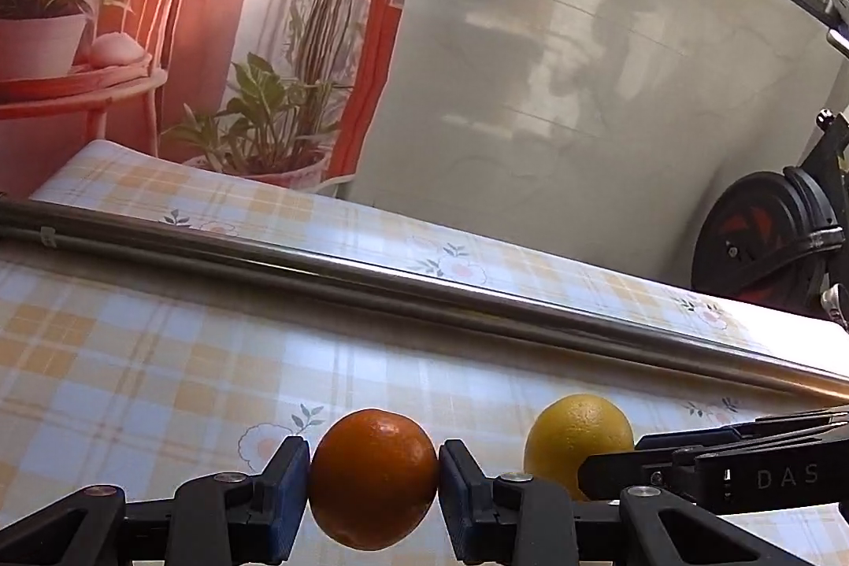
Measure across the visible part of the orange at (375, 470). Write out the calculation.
Real size ≈ 3.5 cm
Edge pixels: (355, 548), (390, 413)
Size in the image = √((390 - 355)² + (548 - 413)²) = 139 px
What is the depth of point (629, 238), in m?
1.584
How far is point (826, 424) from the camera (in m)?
0.193
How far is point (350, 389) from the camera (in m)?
0.310
